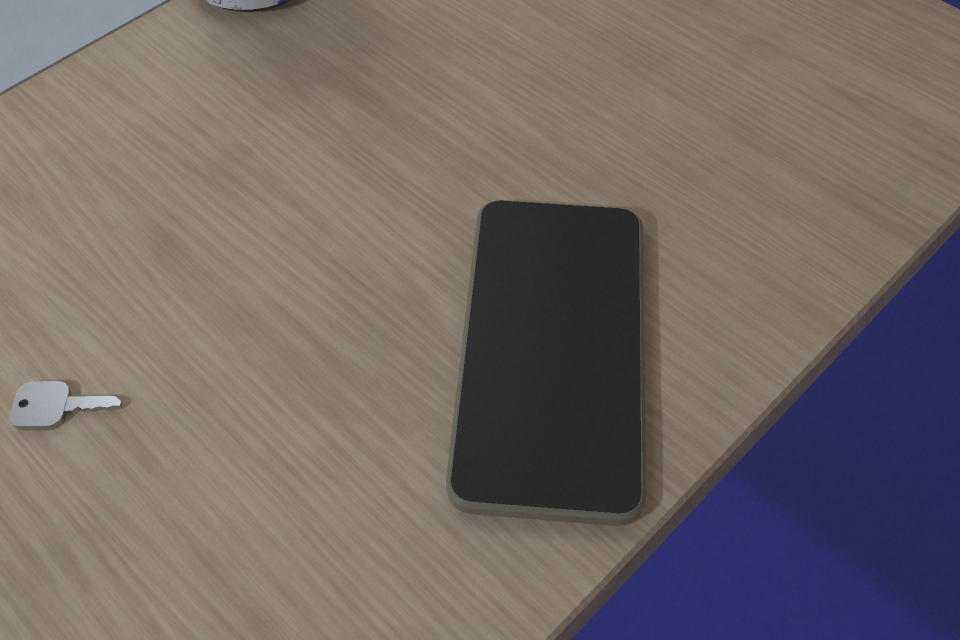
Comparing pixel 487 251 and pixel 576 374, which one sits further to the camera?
pixel 487 251

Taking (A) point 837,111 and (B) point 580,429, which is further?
(A) point 837,111

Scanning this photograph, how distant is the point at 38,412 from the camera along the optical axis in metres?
0.402

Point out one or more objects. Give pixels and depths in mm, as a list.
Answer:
- key [52,405]: 404 mm

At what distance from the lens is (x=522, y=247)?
0.447m

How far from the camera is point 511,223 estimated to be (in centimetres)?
45.6

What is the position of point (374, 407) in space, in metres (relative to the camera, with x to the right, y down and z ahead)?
(-0.043, 0.035, 0.408)

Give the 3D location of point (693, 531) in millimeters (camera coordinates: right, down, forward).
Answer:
(248, 246, 1175)

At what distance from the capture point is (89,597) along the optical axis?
0.361 meters

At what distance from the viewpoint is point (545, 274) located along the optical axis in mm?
438

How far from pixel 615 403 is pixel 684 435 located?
0.099 ft

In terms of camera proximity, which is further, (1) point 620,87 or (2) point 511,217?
(1) point 620,87

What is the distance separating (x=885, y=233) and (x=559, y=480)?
20.3 cm

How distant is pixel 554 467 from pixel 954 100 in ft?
0.995

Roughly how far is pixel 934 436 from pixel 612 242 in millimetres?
963

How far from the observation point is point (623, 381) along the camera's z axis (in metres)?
0.406

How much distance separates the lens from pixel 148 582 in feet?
1.197

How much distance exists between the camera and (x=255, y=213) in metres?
0.470
